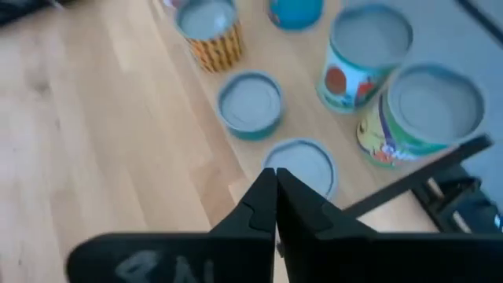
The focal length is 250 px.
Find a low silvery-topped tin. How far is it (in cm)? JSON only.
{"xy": [302, 164], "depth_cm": 22.2}
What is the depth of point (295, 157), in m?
0.224
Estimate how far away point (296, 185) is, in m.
0.088
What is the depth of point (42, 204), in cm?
42.6
